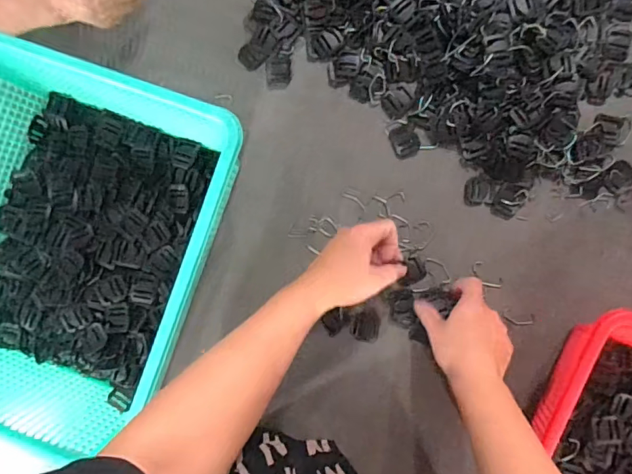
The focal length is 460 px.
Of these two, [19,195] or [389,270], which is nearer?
[389,270]

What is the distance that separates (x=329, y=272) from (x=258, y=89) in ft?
0.87

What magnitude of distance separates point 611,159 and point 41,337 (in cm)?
70.7

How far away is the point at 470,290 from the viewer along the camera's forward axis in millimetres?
484

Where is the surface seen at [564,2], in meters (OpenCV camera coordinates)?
(0.284, -0.267, 0.517)

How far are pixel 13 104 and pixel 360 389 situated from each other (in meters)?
0.52

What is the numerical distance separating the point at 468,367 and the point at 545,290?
17.3cm

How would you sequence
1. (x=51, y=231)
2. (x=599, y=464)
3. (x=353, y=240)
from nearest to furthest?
(x=353, y=240), (x=599, y=464), (x=51, y=231)

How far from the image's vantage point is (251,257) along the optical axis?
0.56 meters

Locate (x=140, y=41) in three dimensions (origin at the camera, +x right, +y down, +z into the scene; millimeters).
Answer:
(-223, -250, 603)

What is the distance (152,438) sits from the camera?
329 mm

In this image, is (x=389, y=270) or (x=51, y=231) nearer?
(x=389, y=270)

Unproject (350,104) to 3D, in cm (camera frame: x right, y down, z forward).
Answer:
(4.3, -16.0, 55.8)

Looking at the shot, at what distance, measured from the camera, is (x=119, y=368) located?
0.57m

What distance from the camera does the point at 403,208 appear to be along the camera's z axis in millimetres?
547

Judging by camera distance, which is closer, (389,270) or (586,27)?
(389,270)

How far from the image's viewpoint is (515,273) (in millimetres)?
535

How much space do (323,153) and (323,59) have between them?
113 millimetres

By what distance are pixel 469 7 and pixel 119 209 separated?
1.523ft

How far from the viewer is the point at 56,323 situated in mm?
575

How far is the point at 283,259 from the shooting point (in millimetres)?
563

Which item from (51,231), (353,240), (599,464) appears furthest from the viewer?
(51,231)

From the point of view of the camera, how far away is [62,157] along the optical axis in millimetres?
573
